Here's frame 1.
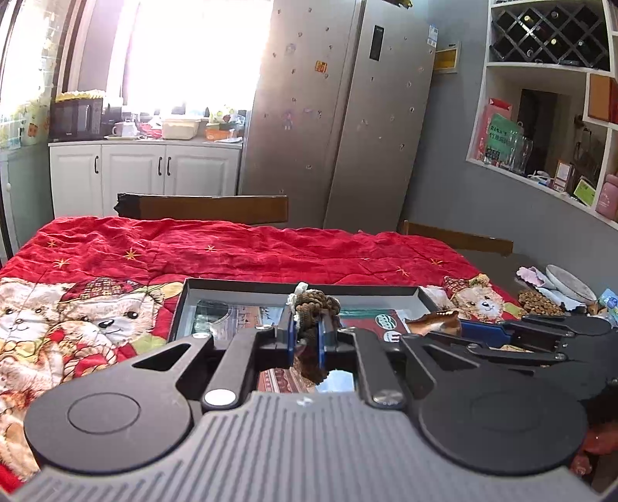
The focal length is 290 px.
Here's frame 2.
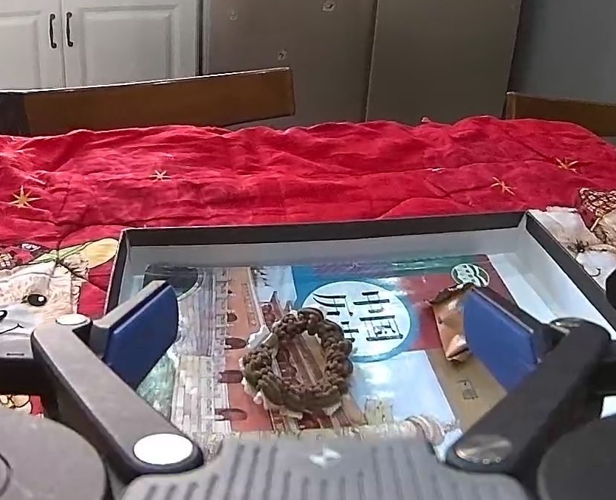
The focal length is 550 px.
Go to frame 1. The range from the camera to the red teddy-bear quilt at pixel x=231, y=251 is 1.5 feet.
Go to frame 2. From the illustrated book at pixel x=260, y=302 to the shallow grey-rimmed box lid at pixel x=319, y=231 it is 0.2 feet.
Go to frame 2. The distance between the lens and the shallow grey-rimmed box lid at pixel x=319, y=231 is 1.3 feet.
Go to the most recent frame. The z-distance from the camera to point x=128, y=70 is 5.3 feet.
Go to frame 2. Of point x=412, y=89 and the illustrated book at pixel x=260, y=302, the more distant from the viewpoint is point x=412, y=89.
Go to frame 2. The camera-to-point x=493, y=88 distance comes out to 5.0 feet.
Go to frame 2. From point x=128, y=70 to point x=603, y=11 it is 4.7 feet.
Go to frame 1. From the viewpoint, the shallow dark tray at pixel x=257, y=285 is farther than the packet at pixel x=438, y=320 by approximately 0.4 feet.
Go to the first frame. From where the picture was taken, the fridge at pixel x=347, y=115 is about 4.2 feet away.
